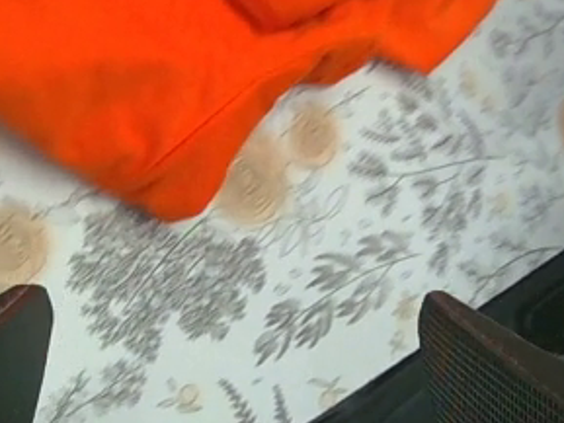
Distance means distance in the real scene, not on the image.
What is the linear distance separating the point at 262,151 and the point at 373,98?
7.5 centimetres

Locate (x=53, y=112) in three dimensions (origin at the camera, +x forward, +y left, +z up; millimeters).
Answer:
(235, 71, 31)

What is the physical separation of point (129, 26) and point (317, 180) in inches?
4.74

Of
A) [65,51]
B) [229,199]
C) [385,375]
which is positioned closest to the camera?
[65,51]

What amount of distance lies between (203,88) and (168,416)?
12.2 centimetres

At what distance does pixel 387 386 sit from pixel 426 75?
0.157 meters

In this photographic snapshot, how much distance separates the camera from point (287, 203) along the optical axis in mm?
329

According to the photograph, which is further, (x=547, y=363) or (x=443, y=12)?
(x=443, y=12)

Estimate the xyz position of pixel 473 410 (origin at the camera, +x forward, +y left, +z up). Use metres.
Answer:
(0.117, -0.029, -0.030)

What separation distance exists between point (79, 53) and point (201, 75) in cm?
4.7

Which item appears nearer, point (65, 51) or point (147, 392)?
point (65, 51)

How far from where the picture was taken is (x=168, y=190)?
0.266m

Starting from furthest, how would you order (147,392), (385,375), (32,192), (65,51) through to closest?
(385,375), (147,392), (32,192), (65,51)

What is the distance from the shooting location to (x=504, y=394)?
0.340ft

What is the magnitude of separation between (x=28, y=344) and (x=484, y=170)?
326 mm

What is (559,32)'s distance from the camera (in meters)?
0.479

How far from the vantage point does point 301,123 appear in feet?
1.103

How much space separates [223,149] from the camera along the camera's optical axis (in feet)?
0.898

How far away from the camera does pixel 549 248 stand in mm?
455

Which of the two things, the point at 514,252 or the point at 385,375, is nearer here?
the point at 385,375

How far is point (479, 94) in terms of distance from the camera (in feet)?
1.385

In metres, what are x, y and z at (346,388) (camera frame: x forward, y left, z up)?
(0.343, -0.028, -0.079)

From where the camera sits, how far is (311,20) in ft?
1.002
